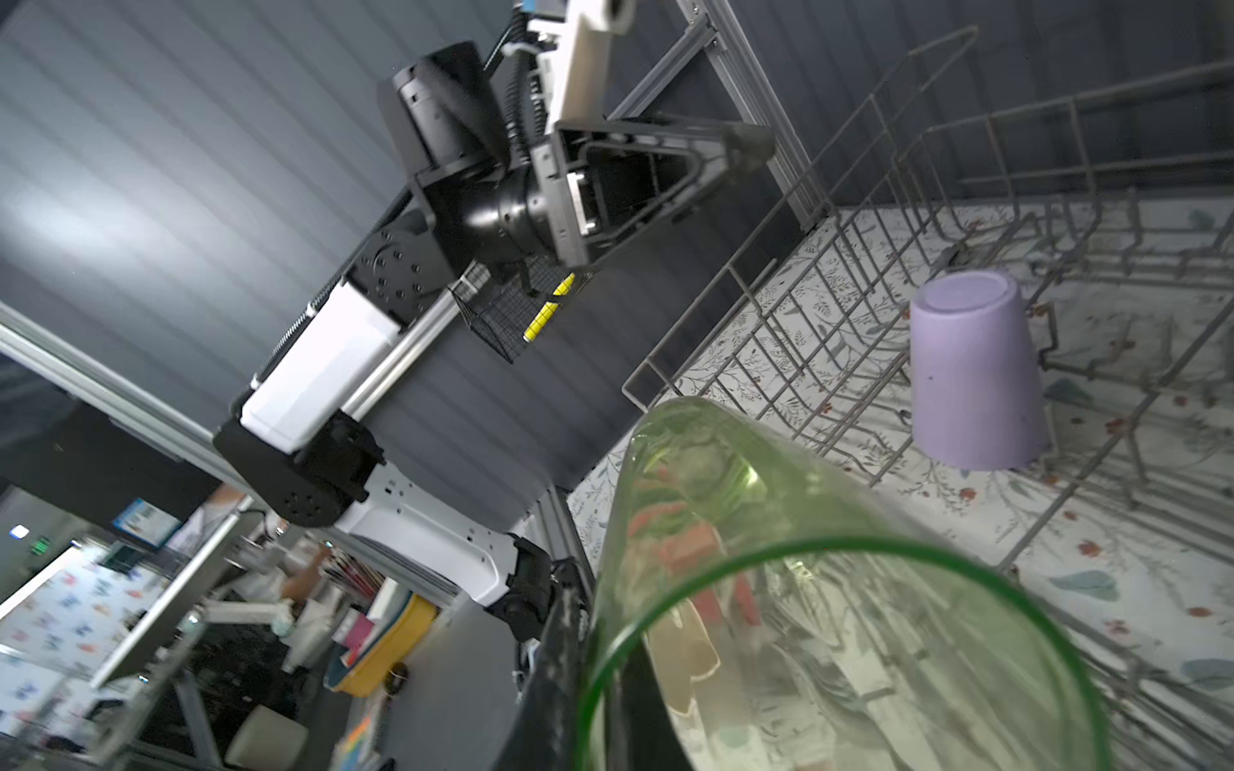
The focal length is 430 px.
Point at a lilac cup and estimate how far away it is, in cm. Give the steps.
Pixel: (979, 403)
Edges: (961, 272), (984, 469)
Apparent span = sqrt((984 - 961)^2 + (469 - 272)^2) = 198 px
Physical span ≈ 13.9 cm
Depth = focal length * physical span / apparent span = 430 * 13.9 / 198 = 30.2 cm
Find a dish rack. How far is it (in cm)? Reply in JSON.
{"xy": [812, 325], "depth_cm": 59.7}
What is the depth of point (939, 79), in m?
0.526
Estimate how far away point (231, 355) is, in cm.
66.1
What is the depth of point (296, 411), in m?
0.364
